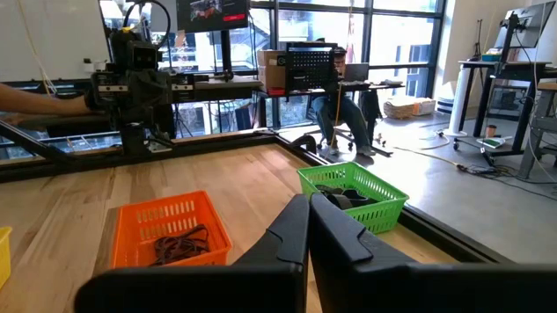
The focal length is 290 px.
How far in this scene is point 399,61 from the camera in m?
4.46

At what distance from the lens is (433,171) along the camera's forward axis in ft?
8.84

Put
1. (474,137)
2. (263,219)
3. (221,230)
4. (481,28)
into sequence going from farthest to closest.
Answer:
1. (481,28)
2. (474,137)
3. (263,219)
4. (221,230)

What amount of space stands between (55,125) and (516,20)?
11.804 feet

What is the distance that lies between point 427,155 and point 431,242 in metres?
3.11

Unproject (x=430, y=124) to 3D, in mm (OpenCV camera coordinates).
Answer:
(2359, -497, 4371)

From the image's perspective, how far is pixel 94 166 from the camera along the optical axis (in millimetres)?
662

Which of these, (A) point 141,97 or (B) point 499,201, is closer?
(A) point 141,97

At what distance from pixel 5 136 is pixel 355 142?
9.903 ft

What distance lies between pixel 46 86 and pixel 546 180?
4104mm

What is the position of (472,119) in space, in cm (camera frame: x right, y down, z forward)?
(280.0, -54.1, 405.6)

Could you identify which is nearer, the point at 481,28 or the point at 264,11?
the point at 264,11

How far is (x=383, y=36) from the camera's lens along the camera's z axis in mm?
4198

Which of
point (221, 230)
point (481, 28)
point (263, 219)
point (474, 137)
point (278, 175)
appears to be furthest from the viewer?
point (481, 28)

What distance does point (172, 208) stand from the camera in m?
0.40

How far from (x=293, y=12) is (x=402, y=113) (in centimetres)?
240.8

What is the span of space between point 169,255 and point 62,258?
14.3 centimetres

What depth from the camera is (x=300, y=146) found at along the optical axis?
73.9 centimetres

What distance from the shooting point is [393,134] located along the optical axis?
390.3 cm

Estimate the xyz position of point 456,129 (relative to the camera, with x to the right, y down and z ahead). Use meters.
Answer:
(2.354, -0.355, 3.723)

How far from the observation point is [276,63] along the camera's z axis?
2.52 metres

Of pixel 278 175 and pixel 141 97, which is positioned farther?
pixel 278 175

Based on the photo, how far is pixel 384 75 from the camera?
4.46 meters
